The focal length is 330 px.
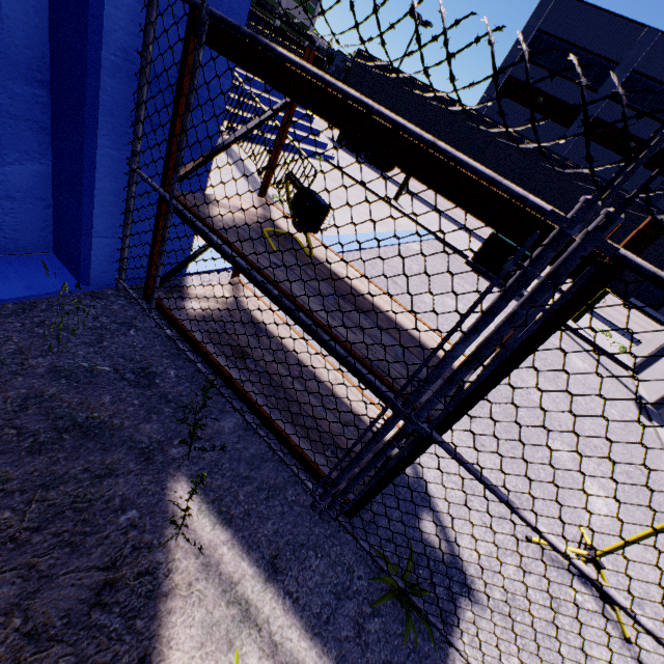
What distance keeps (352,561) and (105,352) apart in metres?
2.25

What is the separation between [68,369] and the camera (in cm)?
223

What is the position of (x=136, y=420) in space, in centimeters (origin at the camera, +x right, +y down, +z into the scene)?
(-128, 58, 217)

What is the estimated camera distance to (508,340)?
191 cm

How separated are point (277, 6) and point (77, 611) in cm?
7500

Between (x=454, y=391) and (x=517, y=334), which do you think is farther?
(x=454, y=391)

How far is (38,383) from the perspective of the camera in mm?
2078

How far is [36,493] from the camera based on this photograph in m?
1.68

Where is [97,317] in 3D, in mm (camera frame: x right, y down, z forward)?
(-1868, -111, 2639)

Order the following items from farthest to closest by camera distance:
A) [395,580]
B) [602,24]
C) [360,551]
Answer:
[602,24]
[360,551]
[395,580]

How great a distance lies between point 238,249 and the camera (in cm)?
224

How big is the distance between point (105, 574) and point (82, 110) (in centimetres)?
262

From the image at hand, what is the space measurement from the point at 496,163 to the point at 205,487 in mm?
15703

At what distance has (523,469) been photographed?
12.0ft

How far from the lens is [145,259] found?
9.91 feet

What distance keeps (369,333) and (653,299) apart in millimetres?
37276

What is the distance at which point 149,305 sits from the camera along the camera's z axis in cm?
271

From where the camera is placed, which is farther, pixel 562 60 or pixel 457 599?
pixel 562 60

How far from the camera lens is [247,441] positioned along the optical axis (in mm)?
2418

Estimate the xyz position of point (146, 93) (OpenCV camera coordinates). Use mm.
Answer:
(-1184, -1523, 2123)

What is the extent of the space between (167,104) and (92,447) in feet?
7.58

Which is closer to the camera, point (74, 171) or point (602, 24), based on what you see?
point (74, 171)

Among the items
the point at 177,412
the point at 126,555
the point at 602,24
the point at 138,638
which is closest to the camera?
the point at 138,638
